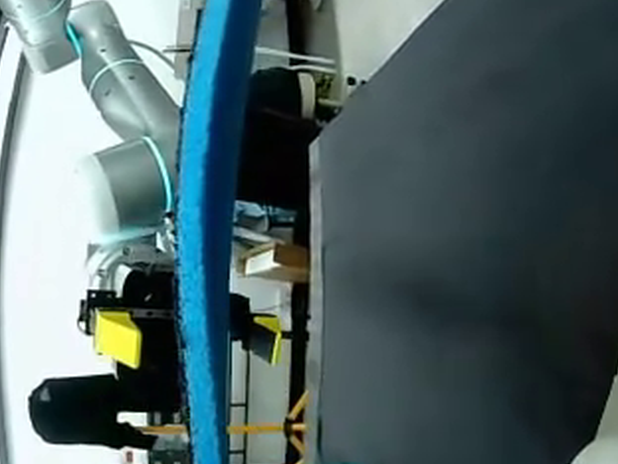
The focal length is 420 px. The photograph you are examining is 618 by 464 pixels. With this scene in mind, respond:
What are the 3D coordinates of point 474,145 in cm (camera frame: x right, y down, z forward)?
(19.3, -10.7, 45.6)

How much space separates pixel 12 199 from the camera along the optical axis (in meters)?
2.75

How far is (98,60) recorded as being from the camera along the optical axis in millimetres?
492

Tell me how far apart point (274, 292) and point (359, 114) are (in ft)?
8.66

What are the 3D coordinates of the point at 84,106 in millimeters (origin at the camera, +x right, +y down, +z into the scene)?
(-1760, -1149, 3030)

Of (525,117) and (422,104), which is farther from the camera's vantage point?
(422,104)

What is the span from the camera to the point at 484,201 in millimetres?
439

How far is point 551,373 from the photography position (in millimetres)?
317

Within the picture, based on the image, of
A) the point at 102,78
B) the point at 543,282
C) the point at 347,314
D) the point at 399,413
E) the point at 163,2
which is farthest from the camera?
the point at 163,2

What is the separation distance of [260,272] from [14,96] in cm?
260.5

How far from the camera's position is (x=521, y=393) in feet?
1.14

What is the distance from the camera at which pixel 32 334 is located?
262.5 cm

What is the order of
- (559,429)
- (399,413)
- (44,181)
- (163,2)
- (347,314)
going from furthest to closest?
(163,2)
(44,181)
(347,314)
(399,413)
(559,429)

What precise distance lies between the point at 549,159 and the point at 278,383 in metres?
3.09

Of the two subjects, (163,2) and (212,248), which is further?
(163,2)

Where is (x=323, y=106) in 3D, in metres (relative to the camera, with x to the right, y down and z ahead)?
(0.127, -0.853, 2.754)

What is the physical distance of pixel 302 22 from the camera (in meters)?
3.76

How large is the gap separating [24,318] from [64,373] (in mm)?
550

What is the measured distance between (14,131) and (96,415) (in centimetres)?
255.1

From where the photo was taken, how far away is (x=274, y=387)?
10.229ft

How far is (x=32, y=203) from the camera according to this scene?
279.2 centimetres

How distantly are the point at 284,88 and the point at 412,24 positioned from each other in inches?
32.80

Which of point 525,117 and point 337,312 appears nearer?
point 525,117
